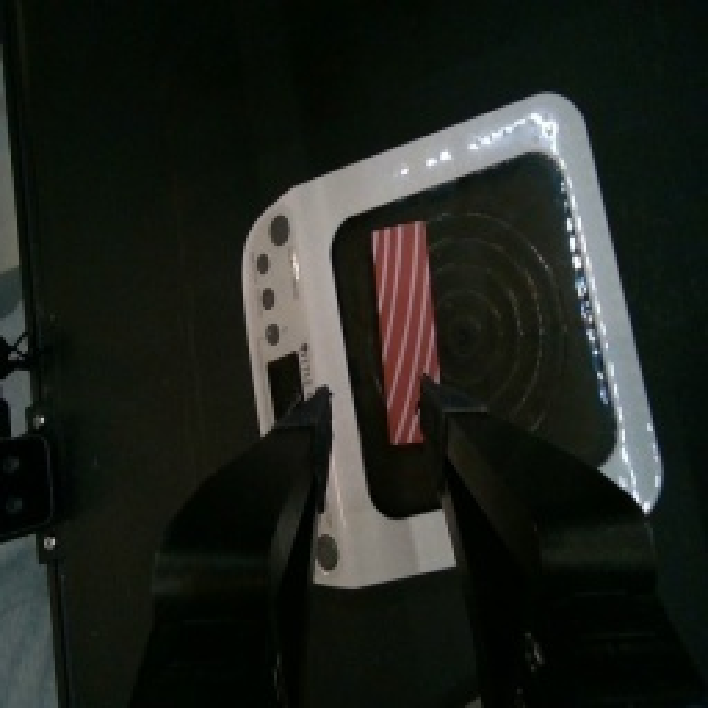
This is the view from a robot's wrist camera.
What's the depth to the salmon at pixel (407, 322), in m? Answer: 0.207 m.
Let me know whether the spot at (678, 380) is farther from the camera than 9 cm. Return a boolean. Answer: True
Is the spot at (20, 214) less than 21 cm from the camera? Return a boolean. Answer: False
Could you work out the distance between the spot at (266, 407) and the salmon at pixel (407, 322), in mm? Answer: 85 mm.
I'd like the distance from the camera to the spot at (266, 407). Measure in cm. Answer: 23.5 cm.
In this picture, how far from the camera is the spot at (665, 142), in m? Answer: 0.226 m.
